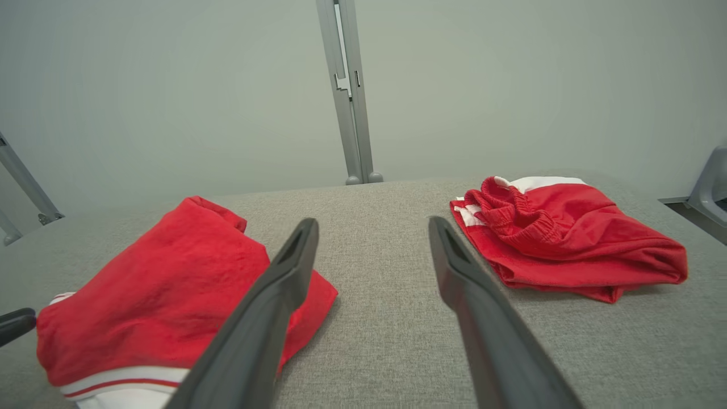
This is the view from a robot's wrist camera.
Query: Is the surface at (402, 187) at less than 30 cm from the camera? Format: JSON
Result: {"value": false}
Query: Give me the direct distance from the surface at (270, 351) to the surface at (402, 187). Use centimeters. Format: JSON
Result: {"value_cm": 37.2}
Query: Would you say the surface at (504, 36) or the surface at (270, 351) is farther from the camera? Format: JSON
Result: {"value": "surface at (504, 36)"}
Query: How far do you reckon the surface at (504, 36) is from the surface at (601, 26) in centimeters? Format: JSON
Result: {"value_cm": 18.8}
